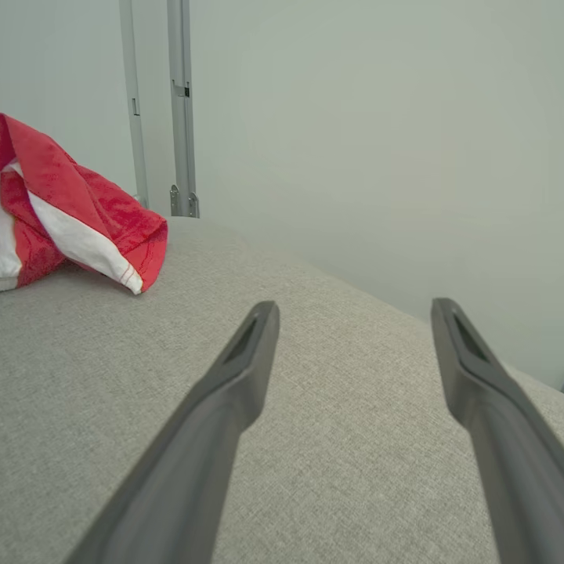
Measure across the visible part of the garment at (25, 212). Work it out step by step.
Actual size ≈ 12.8 cm
Edge pixels: (24, 123), (26, 284)
Size in pixels = √((26 - 24)² + (284 - 123)²) = 161 px
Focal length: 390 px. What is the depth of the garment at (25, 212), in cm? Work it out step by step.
Depth = focal length × actual size / size in pixels = 390 × 12.8 / 161 = 31.0 cm
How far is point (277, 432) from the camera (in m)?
0.226
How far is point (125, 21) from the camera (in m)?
0.746
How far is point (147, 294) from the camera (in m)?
0.342
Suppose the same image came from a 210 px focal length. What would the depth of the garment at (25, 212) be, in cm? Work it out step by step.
Depth = focal length × actual size / size in pixels = 210 × 12.8 / 161 = 16.7 cm
